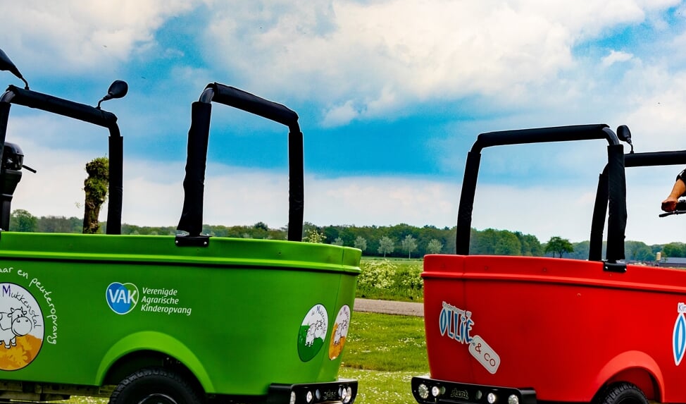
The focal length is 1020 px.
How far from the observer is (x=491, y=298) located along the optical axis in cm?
793

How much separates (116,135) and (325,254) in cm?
279

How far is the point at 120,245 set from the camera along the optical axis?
748cm

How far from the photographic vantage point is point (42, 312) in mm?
7743

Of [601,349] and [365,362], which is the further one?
[365,362]

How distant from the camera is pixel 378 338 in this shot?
1976cm

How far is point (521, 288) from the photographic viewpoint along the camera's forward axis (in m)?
7.77

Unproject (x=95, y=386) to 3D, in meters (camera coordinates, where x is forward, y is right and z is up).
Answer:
(7.63, -1.84, -1.37)

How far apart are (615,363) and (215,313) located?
3142 millimetres

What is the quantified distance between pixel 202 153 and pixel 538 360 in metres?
2.99

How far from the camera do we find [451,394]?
808cm

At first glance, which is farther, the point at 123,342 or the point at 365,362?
the point at 365,362

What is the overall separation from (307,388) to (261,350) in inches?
18.0

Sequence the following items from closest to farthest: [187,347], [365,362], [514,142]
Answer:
[187,347] < [514,142] < [365,362]

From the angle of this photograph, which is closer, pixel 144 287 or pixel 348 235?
pixel 144 287

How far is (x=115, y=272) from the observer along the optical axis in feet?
24.7

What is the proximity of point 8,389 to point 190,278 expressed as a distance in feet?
6.25

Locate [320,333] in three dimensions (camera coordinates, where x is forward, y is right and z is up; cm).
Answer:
(773, -17, -100)

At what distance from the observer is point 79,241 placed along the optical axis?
7635 millimetres

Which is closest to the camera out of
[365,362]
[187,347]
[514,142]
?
[187,347]

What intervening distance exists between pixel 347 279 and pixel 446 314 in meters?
0.88

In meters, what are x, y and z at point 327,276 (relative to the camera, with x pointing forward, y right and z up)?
(7.71, -0.12, -0.57)

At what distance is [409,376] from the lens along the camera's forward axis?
1535 cm
